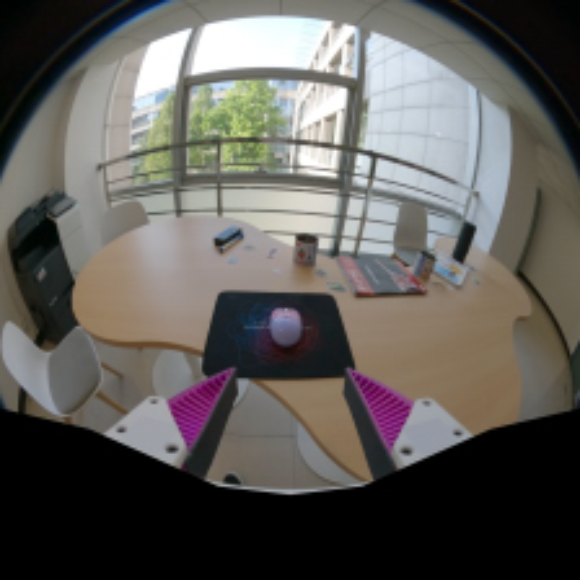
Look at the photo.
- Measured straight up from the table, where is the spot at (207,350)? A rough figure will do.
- 0 centimeters
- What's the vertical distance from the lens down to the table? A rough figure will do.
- 37 centimeters
